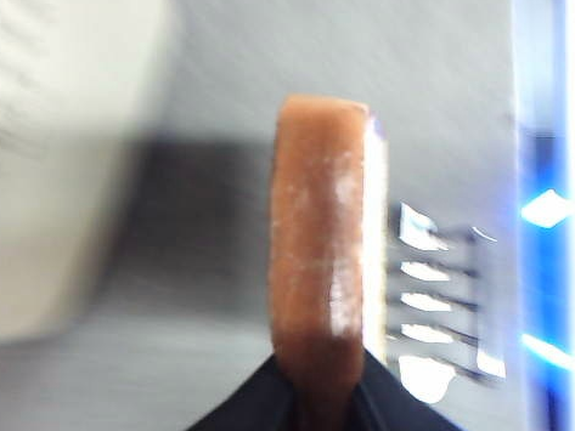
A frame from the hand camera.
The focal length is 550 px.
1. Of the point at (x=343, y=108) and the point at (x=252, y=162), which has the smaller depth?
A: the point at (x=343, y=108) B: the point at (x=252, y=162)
A
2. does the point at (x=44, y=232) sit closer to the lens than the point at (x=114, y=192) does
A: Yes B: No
A
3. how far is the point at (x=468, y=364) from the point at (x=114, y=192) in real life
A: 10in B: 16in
A
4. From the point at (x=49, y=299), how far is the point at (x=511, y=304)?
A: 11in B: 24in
A
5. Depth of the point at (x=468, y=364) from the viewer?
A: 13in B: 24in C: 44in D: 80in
A
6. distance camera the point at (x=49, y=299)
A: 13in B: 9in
A
